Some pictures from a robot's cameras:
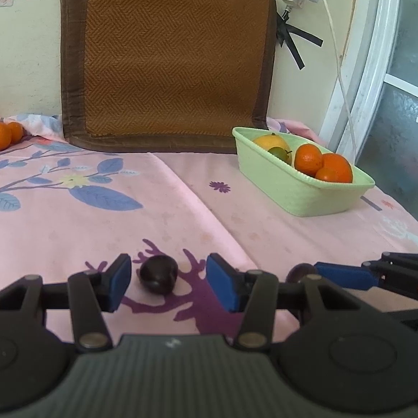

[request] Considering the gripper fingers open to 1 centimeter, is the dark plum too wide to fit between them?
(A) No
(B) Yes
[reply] (B)
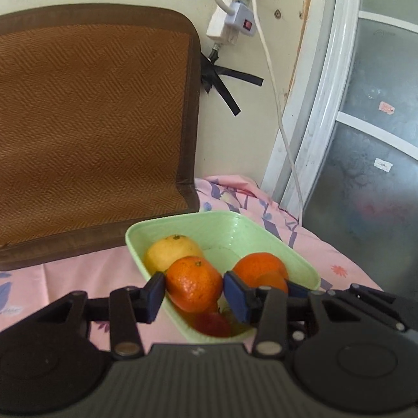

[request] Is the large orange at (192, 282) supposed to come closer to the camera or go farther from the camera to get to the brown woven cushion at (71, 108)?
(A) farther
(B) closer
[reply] (A)
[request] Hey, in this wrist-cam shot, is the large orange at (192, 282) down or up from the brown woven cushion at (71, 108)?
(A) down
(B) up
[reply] (A)
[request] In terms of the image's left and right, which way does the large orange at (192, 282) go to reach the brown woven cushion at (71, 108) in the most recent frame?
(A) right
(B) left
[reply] (B)
